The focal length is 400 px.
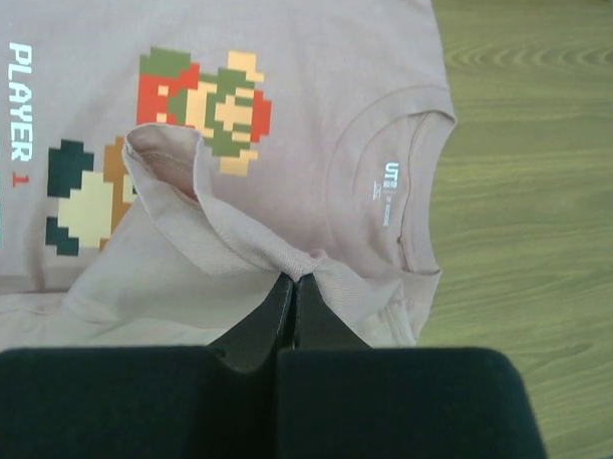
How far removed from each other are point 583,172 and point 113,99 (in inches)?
16.93

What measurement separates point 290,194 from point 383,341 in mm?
139

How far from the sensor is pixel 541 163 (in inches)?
14.66

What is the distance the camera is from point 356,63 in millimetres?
327

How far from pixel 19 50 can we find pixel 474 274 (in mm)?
400

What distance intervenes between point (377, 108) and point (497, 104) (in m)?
0.120

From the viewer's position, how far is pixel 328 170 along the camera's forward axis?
0.325 metres

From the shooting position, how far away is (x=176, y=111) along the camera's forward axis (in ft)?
0.975

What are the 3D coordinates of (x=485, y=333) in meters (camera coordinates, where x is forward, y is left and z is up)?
(0.365, -0.167, -0.097)

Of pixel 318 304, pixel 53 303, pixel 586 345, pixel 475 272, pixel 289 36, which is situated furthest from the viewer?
pixel 586 345

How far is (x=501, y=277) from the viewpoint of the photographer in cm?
36.7

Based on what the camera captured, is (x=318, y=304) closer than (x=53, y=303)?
Yes

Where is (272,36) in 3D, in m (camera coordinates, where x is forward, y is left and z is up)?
(0.311, 0.027, 0.154)

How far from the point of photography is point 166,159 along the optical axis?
221 mm

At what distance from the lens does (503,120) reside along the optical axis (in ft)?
1.185

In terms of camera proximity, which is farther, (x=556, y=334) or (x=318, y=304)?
(x=556, y=334)

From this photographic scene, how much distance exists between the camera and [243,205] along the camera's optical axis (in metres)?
0.311

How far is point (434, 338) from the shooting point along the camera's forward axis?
35.3 centimetres

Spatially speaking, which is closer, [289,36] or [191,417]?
[191,417]

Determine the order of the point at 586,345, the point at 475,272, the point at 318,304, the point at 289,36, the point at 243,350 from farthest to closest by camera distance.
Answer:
the point at 586,345 → the point at 475,272 → the point at 289,36 → the point at 318,304 → the point at 243,350

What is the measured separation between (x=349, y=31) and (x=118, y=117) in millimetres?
196

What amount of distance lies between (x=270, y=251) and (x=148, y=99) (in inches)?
7.71

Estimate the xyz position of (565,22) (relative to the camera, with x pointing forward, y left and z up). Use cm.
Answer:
(37.3, -25.1, 20.1)
